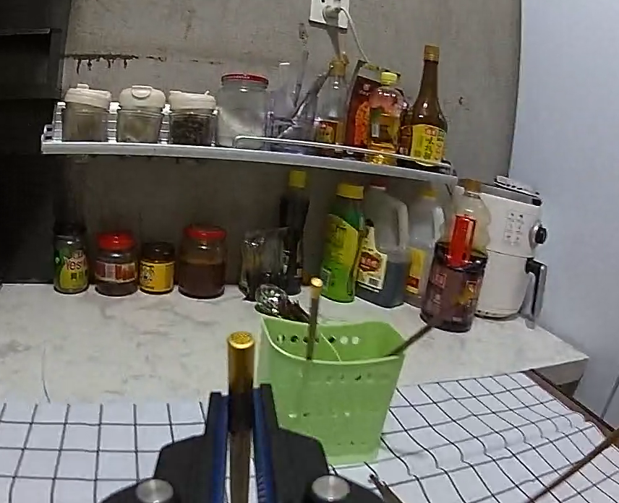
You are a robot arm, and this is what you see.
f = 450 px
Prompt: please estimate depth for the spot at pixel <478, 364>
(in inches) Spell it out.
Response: twenty-nine inches

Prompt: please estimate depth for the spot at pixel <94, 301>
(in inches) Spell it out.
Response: thirty inches

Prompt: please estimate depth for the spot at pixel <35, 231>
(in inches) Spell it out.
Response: thirty inches

